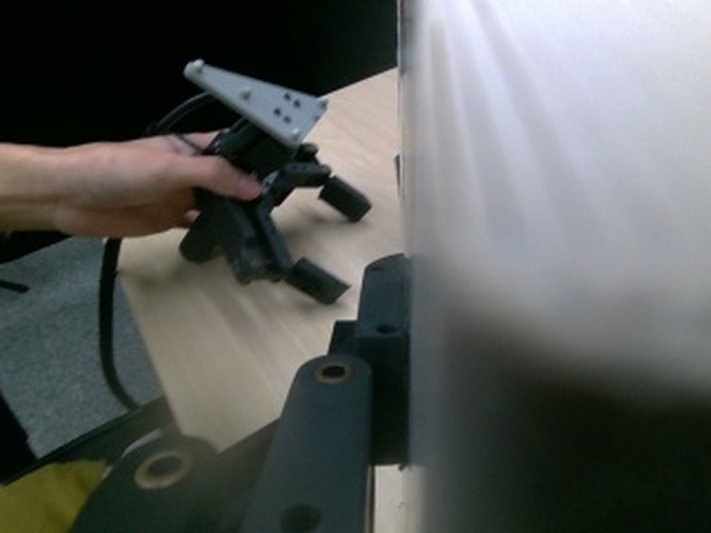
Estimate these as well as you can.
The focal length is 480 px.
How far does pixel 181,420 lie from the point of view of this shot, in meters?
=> 0.296 metres
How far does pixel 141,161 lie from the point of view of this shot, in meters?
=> 0.313 metres
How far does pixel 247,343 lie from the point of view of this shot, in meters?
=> 0.332 metres
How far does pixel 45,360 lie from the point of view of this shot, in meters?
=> 1.501 metres
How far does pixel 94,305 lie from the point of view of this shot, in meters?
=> 1.652 metres
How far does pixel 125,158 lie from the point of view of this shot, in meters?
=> 0.314 metres
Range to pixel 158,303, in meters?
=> 0.378 metres
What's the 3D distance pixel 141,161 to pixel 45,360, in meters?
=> 1.460 metres
